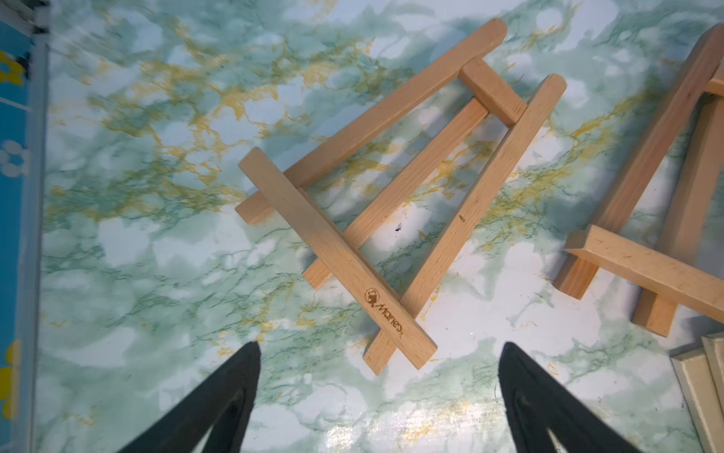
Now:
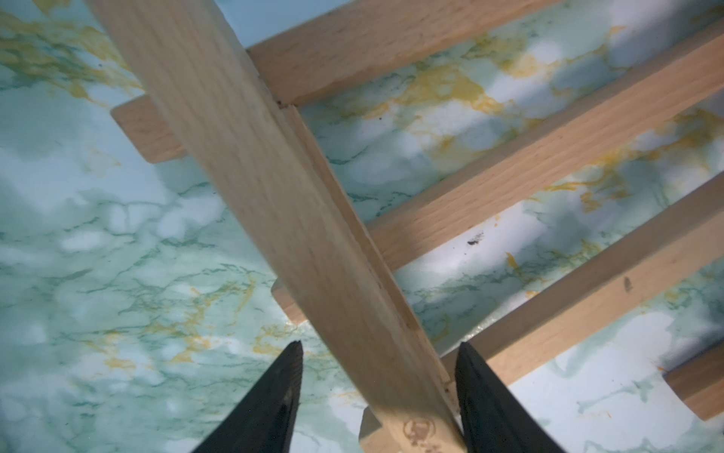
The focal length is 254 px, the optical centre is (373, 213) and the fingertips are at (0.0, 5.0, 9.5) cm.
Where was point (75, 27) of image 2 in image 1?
[217, 186]
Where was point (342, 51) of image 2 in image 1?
[315, 165]
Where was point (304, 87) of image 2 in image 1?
[303, 180]
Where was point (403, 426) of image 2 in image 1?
[364, 296]
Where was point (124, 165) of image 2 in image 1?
[232, 235]
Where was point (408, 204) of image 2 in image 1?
[357, 216]
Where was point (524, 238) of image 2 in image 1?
[423, 220]
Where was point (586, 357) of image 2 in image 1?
[494, 283]
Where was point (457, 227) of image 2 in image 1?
[379, 218]
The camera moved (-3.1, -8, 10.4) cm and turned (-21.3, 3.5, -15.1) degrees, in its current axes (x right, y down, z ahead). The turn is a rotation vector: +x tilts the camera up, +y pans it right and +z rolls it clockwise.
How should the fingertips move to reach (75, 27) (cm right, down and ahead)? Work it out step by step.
Same point in image 1: (217, 186)
Lens distortion: small
Corrected for the turn = (217, 186) rotated by (21.3, -3.5, 15.1) degrees = (197, 25)
Parallax in x = 197 - 75 = 122 px
Pixels from centre = 197 - 373 = -176 px
Depth = (focal length * move right - pixels from centre * move ahead) / parallax = (254 * (-3.1) - (-176) * 10.4) / 122 = (-787.4 - (-1830.4)) / 122 = 1043 / 122 = 8.5 cm
Right of the camera: about -10.1 cm
Down from the camera: about -5.8 cm
Offset = (right, down, depth) - fingertips = (-10.1, -5.8, 8.5) - (0.0, 5.0, 9.5) = (-10.1, -10.8, -1.0) cm
If I closed now, would that point be between the fingertips? no
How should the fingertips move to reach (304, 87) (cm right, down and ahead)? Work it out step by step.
Same point in image 1: (303, 180)
Lens distortion: small
Corrected for the turn = (303, 180) rotated by (21.3, -3.5, 15.1) degrees = (301, 50)
Parallax in y = 50 - 87 = -37 px
Pixels from centre = 50 - 213 = -163 px
Depth = (focal length * move down - pixels from centre * move ahead) / parallax = (254 * (-8) - (-163) * 10.4) / (-37) = (-2032 - (-1695.2)) / (-37) = -336.8 / (-37) = 9.1 cm
Right of the camera: about -2.6 cm
Down from the camera: about -4.3 cm
Offset = (right, down, depth) - fingertips = (-2.6, -4.3, 9.1) - (0.0, 5.0, 9.5) = (-2.6, -9.3, -0.4) cm
If I closed now, would that point be between the fingertips? no
